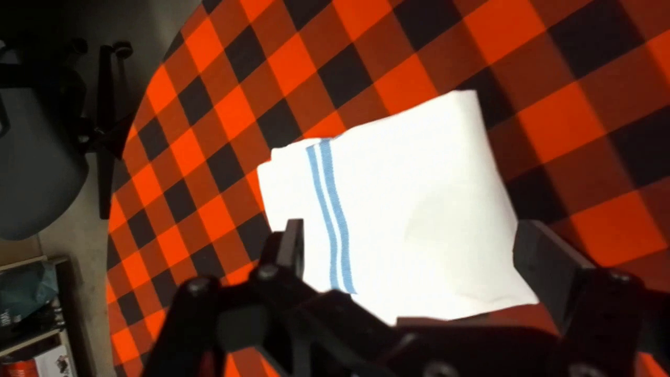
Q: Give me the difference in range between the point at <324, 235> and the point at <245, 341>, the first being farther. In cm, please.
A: It's 23.3 cm deeper.
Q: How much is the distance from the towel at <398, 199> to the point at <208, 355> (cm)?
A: 23.3 cm
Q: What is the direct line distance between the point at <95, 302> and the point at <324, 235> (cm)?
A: My estimate is 182.6 cm.
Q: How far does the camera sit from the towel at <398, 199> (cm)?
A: Approximately 30.3 cm.
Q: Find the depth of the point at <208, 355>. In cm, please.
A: Maybe 8.4 cm.
